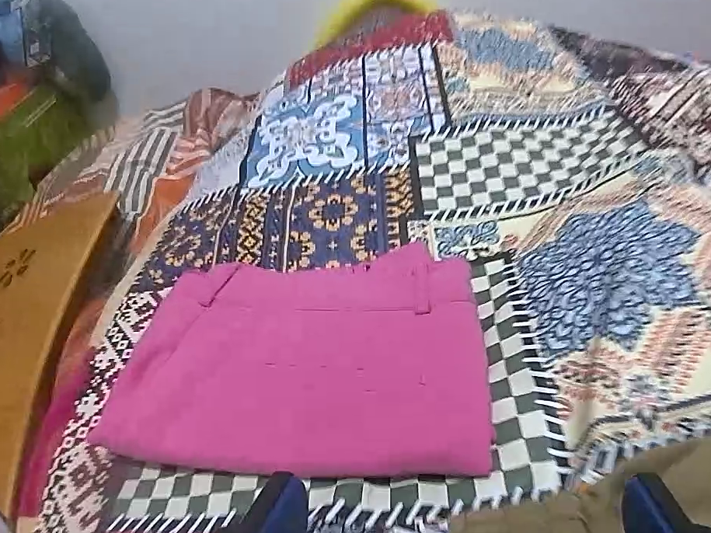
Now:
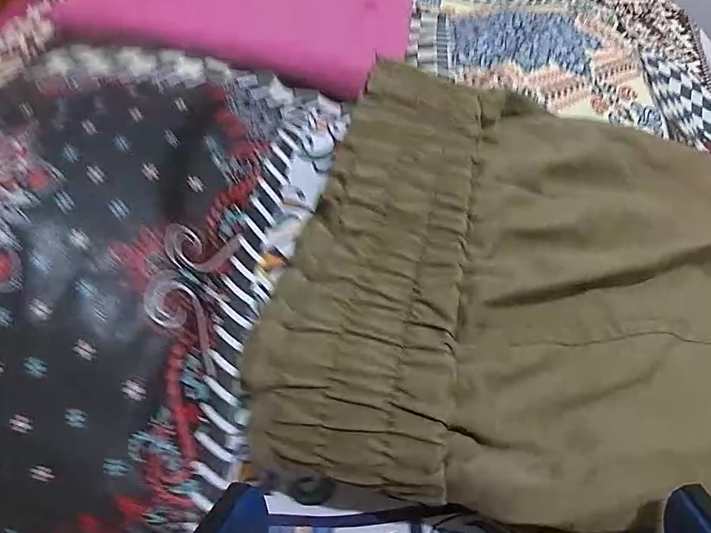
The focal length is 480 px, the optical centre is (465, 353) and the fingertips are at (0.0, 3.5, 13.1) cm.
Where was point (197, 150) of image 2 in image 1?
out of view
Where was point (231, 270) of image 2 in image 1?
out of view
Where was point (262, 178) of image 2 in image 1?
out of view
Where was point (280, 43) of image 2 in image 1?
[353, 449]
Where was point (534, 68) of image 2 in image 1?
[635, 336]
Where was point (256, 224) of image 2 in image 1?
out of view
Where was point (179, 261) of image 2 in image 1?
out of view
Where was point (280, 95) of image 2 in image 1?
[378, 507]
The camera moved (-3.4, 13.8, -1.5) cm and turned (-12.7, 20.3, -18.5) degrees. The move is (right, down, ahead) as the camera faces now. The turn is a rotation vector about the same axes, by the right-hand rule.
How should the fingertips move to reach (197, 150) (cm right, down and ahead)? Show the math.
In image 1: out of view, so can't triangulate
Estimated depth ≈ 16.5 cm
Right of the camera ≈ -11.3 cm
Down from the camera ≈ -8.5 cm
From the fingertips = (right, down, depth) - fingertips = (-11.3, -8.5, 16.5) - (0.0, 3.5, 13.1) = (-11.3, -12.0, 3.4) cm
Between the fingers? no
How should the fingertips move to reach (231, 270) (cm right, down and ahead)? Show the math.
In image 1: out of view, so can't triangulate
Estimated depth ≈ 16.6 cm
Right of the camera ≈ -9.0 cm
Down from the camera ≈ -3.2 cm
From the fingertips = (right, down, depth) - fingertips = (-9.0, -3.2, 16.6) - (0.0, 3.5, 13.1) = (-9.0, -6.7, 3.5) cm
Between the fingers? no
